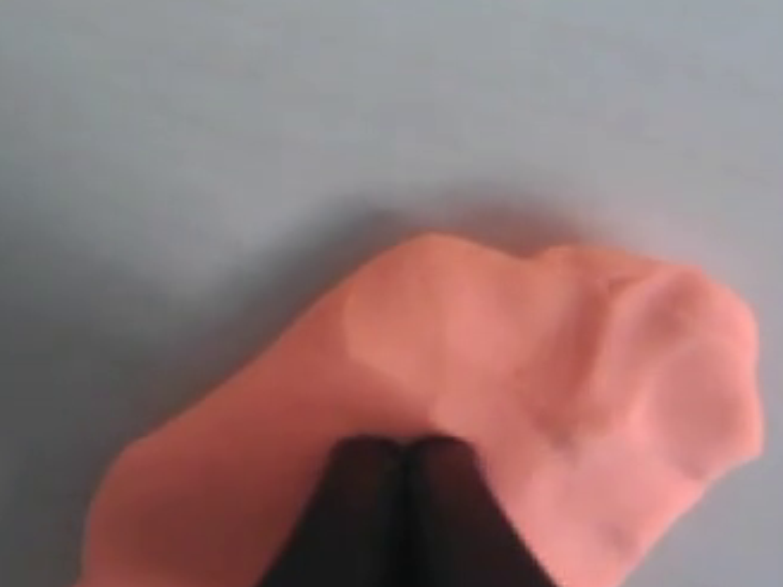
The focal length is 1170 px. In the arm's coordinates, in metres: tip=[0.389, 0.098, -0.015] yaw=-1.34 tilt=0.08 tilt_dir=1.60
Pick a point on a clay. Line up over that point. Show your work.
Clay: pixel (595, 371)
Where the gripper would land: (411, 494)
Offset right in the image ≈ 0.017 m
Offset up in the image ≈ 0.021 m
Image right, in the arm's axes = (cos(yaw), sin(yaw)) = (cos(-1.34), sin(-1.34)) = (0.229, -0.973)
Image up, in the arm's axes = (-sin(yaw), cos(yaw)) = (0.973, 0.229)
Move = offset right · image right + offset up · image up = 0.017 · (0.229, -0.973) + 0.021 · (0.973, 0.229) = (0.024, -0.012) m
New position = tip + move = (0.389, 0.098) + (0.024, -0.012) = (0.413, 0.086) m
Distance to move = √(0.024² + (-0.012)²) = 0.027 m
Lined up before moving (within 0.02 m)? 0.027 ≥ 0.02, so no
